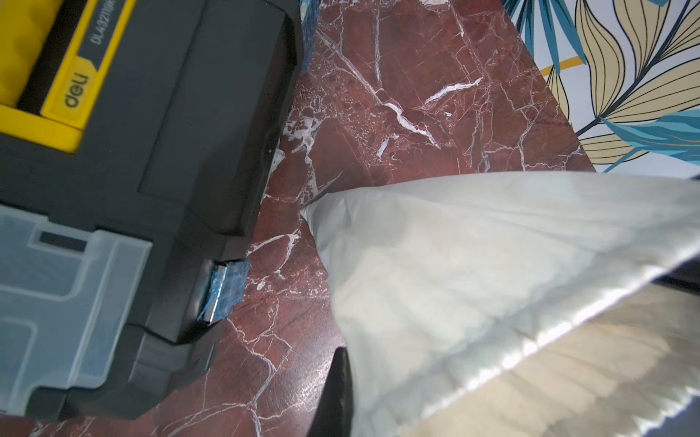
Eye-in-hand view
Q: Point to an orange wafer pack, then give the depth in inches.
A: I don't see the orange wafer pack anywhere in the frame.
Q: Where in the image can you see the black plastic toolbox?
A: 181,113
